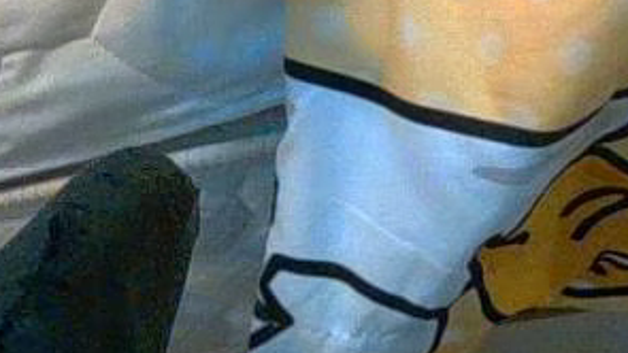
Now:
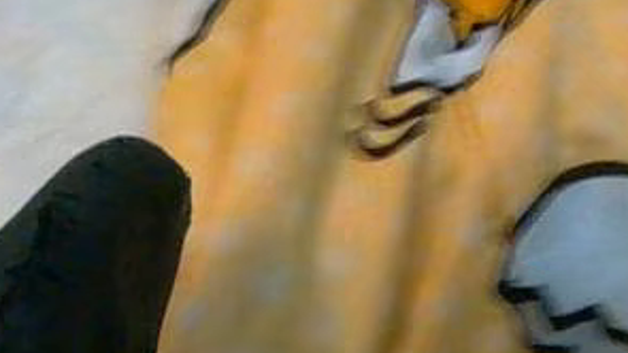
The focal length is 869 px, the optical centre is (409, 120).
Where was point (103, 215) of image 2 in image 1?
on the gripper
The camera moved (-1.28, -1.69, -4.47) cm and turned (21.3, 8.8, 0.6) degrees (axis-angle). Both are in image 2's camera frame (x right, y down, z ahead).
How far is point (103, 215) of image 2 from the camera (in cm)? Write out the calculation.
Same point in image 1: it moves with the camera, so can't triangulate
Depth by eye ≈ 8.1 cm
